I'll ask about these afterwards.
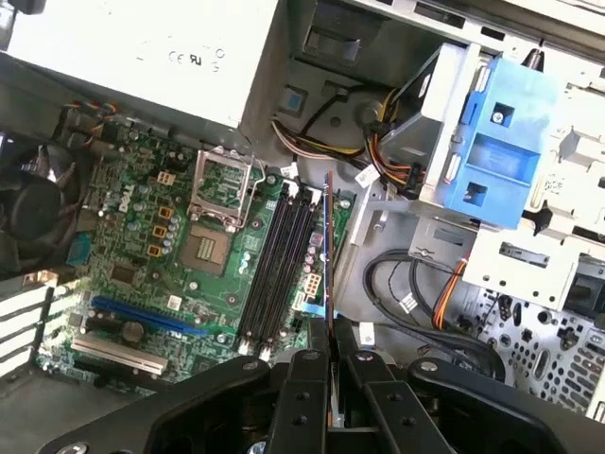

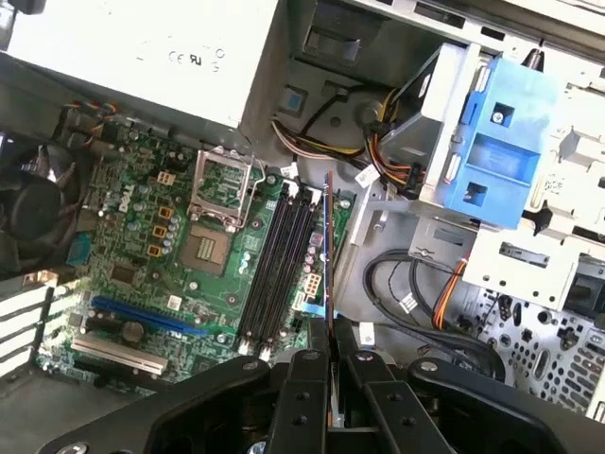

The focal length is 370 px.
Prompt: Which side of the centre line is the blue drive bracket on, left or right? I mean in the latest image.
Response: Right

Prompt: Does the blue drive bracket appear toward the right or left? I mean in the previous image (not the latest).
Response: Right

